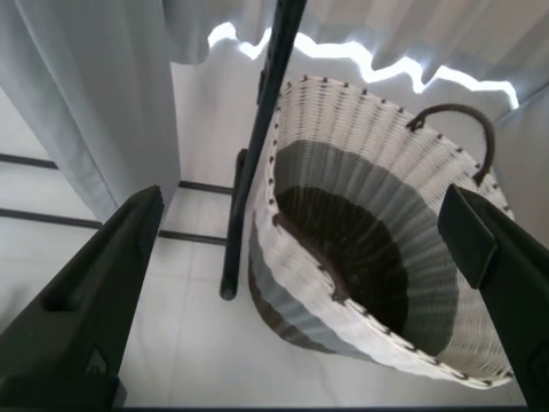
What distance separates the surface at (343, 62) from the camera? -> 126.6cm.
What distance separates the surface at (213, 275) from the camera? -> 88.5cm.
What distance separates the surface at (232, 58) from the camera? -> 117.9cm.
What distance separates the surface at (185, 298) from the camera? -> 85.2cm.
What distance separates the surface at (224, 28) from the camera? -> 118.3cm.
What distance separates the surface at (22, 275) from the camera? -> 81.1cm.
